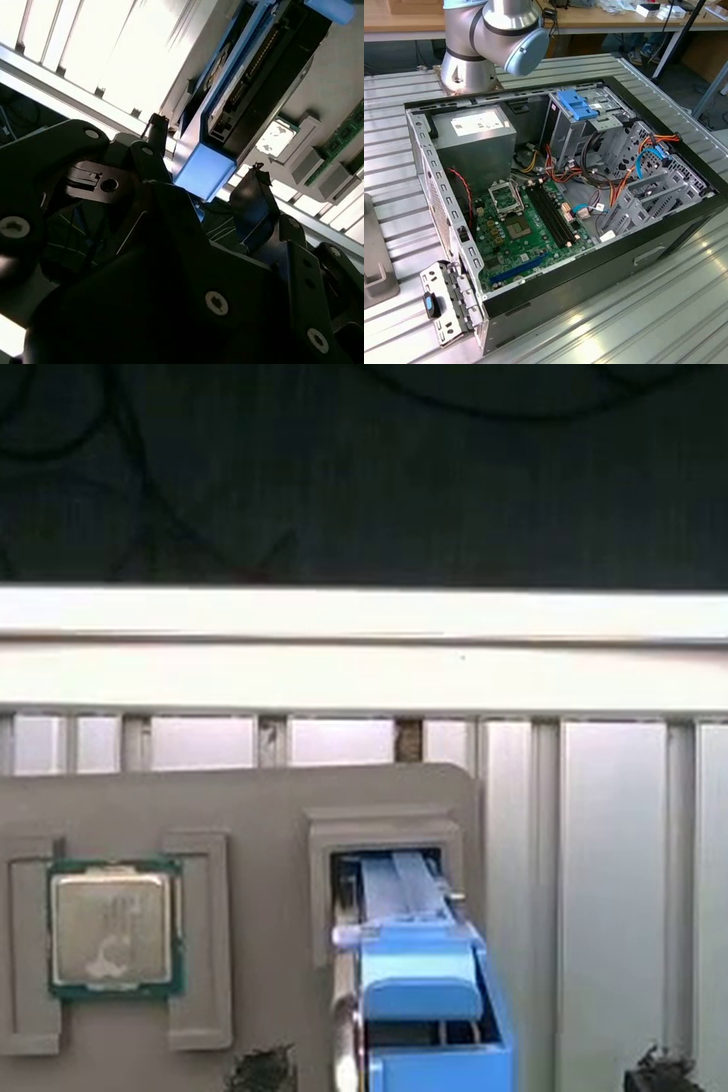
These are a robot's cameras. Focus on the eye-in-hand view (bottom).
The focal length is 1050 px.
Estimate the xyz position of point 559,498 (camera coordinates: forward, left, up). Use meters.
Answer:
(1.131, -0.211, 0.249)

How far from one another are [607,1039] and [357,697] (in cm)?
12.3

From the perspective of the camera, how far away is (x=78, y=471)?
1125 millimetres

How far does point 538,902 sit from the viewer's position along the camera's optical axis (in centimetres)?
30.8

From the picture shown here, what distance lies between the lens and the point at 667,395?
3.703 ft

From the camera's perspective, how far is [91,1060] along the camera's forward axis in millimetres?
299

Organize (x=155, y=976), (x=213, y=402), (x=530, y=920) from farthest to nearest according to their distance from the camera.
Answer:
(x=213, y=402) > (x=530, y=920) > (x=155, y=976)

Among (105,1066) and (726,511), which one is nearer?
(105,1066)

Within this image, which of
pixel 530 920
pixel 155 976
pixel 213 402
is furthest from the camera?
pixel 213 402

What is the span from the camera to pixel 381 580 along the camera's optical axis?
1.131 meters

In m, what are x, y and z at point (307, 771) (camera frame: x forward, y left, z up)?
(0.301, 0.016, -0.012)

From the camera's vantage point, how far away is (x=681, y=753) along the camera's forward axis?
30.9 centimetres

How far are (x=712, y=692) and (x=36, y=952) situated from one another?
20.6 cm

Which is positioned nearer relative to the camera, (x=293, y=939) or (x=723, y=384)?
(x=293, y=939)

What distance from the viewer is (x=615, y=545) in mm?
1134

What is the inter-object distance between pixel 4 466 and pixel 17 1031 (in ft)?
3.150

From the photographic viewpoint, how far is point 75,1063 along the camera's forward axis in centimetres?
29.9

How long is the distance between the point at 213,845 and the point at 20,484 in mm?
947

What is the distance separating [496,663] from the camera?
307 millimetres

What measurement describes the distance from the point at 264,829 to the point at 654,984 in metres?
0.122

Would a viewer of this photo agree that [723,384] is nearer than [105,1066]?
No

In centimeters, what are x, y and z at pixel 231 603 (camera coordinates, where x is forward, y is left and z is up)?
(30.5, 3.8, 3.6)

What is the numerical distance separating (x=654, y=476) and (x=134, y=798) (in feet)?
3.155
